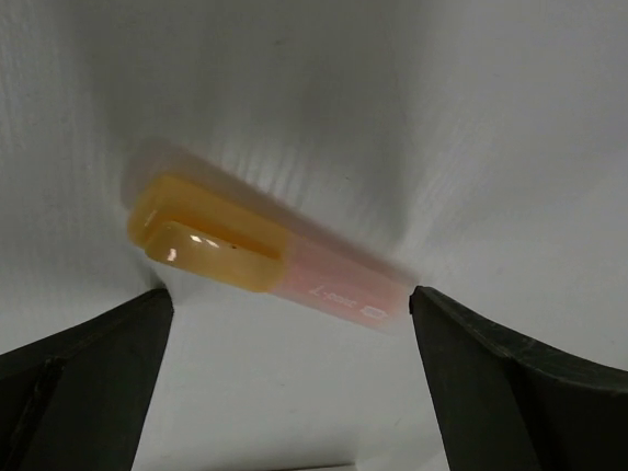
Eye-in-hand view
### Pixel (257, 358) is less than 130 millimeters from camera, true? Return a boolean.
false

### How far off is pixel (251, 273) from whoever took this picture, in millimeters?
The camera is 124 millimeters from pixel (251, 273).

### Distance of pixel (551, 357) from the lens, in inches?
Around 3.3 inches.

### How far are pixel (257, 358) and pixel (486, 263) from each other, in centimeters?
Somewhere around 10.6 centimeters.

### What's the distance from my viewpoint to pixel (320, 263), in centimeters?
Pixel (320, 263) sits about 13.9 centimeters away.

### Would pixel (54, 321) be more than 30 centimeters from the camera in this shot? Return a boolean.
false

